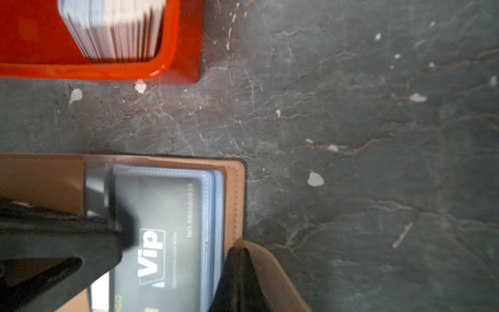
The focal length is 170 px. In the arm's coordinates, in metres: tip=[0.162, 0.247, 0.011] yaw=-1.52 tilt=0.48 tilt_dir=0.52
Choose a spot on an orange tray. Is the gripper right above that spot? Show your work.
Orange tray: at (40, 52)
Going straight down, the gripper lands at: (239, 250)
Gap right in the picture ≈ -0.098 m
Gap up in the picture ≈ 0.100 m
Picture right, in the arm's axes = (cos(yaw), sin(yaw)) = (cos(-1.52), sin(-1.52)) = (0.051, -0.999)
Picture up, in the arm's axes = (-sin(yaw), cos(yaw)) = (0.999, 0.051)
Move = gap right * picture right + gap up * picture up = -0.098 * (0.051, -0.999) + 0.100 * (0.999, 0.051) = (0.095, 0.103) m
New position = tip + move = (0.162, 0.247) + (0.095, 0.103) = (0.257, 0.350) m
Distance to move = sqrt(0.095^2 + 0.103^2) = 0.140 m
Lined up (within 0.02 m)? 0.140 >= 0.02, so no
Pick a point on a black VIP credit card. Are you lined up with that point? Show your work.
Black VIP credit card: at (155, 277)
Going straight down, the gripper lands at: (239, 250)
Gap right in the picture ≈ -0.047 m
Gap up in the picture ≈ -0.015 m
Picture right, in the arm's axes = (cos(yaw), sin(yaw)) = (cos(-1.52), sin(-1.52)) = (0.051, -0.999)
Picture up, in the arm's axes = (-sin(yaw), cos(yaw)) = (0.999, 0.051)
Move = gap right * picture right + gap up * picture up = -0.047 * (0.051, -0.999) + (-0.015) * (0.999, 0.051) = (-0.017, 0.046) m
New position = tip + move = (0.162, 0.247) + (-0.017, 0.046) = (0.145, 0.293) m
Distance to move = sqrt((-0.017)^2 + 0.046^2) = 0.049 m
Lined up (within 0.02 m)? 0.049 >= 0.02, so no
